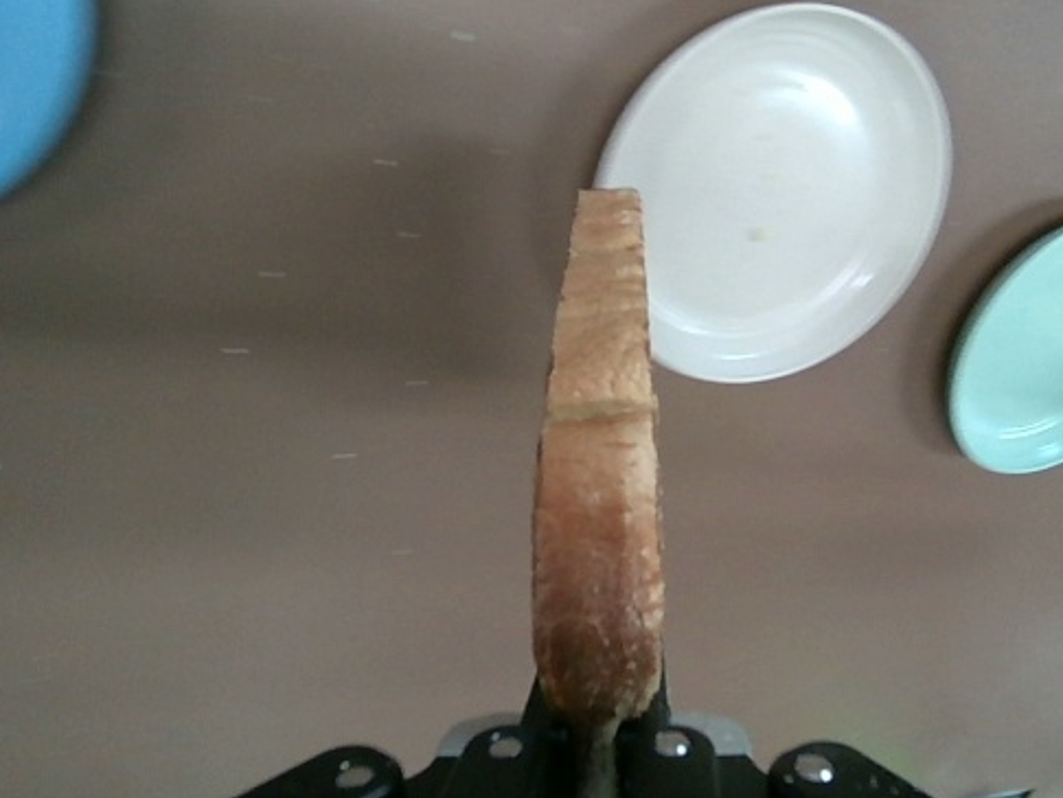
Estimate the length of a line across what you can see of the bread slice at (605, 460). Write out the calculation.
Actual size ~ 1.7 cm
Opposite edges: (540, 460), (656, 460)
Size in pixels = 656 - 540 = 116 px
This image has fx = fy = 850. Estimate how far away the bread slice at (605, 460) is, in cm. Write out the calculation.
Distance from the camera = focal length * actual size / size in pixels = 850 * 1.7 / 116 = 12.5 cm
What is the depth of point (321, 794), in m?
0.104
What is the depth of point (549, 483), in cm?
12.4
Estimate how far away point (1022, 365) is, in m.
0.590
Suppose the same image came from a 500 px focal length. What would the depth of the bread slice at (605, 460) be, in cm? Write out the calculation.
Distance from the camera = focal length * actual size / size in pixels = 500 * 1.7 / 116 = 7.3 cm
